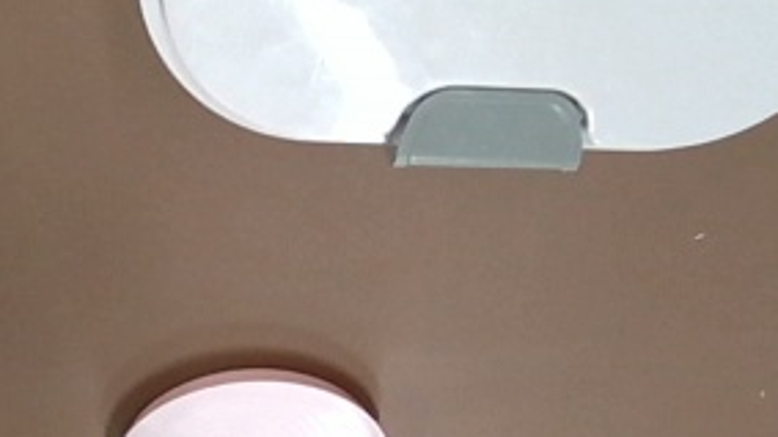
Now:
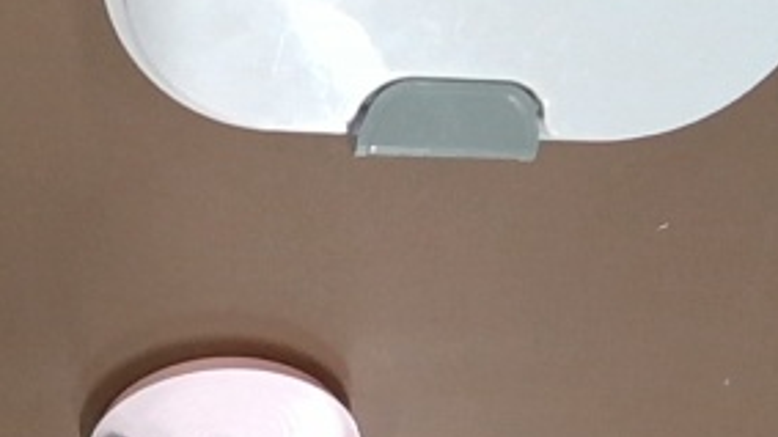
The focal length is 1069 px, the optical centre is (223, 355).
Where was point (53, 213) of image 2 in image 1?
[81, 224]
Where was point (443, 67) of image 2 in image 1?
[486, 76]
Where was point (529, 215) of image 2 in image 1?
[562, 225]
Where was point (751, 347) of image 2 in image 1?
out of view
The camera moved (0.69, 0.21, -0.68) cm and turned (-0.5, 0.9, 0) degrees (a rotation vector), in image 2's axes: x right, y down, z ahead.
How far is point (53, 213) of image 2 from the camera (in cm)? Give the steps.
Same point in image 1: (81, 224)
Lens distortion: small
With the camera's turn undone = (81, 224) rotated by (0.5, -0.9, 0) degrees = (64, 214)
Disparity in x = 64 - 53 = 11 px
Pixels from centre = 64 - 223 = -159 px
Depth = (focal length × move right - pixels from centre × move ahead) / disparity = (1069 × 0.69 - (-159) × (-0.68)) / 11 = (737.61 - 108.12) / 11 = 629.49 / 11 = 57.2 cm
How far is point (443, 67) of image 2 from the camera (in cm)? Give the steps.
Same point in image 1: (486, 76)
Lens distortion: small
With the camera's turn undone = (486, 76) rotated by (0.5, -0.9, 0) degrees = (469, 67)
Disparity in x = 469 - 443 = 26 px
Pixels from centre = 469 - 223 = 246 px
Depth = (focal length × move right - pixels from centre × move ahead) / disparity = (1069 × 0.69 - 246 × (-0.68)) / 26 = (737.61 - (-167.28)) / 26 = 904.89 / 26 = 34.8 cm
